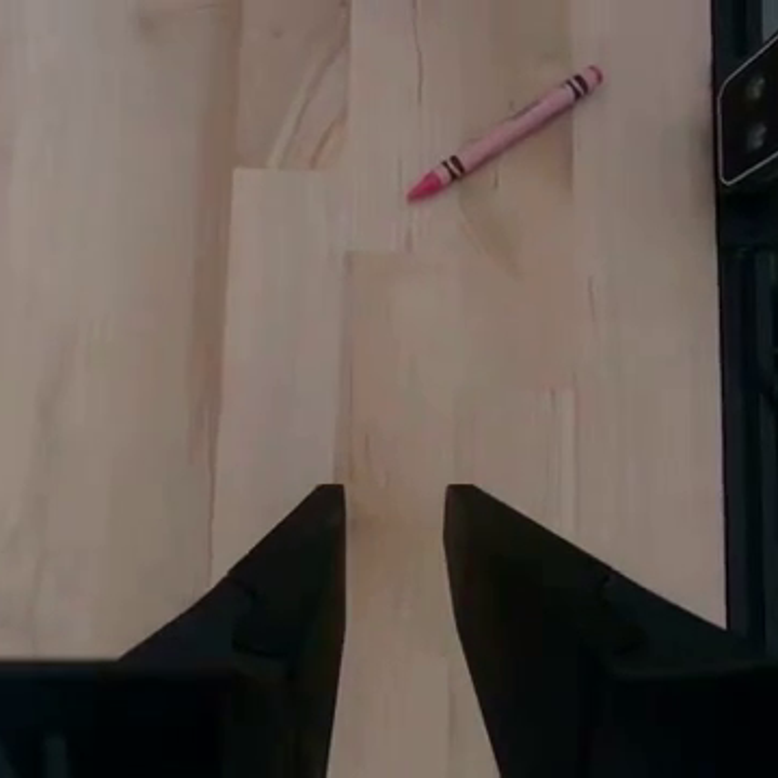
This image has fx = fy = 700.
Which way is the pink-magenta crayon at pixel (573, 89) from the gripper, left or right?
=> right
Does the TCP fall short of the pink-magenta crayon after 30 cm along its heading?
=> no
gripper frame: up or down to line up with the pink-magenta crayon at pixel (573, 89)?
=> up
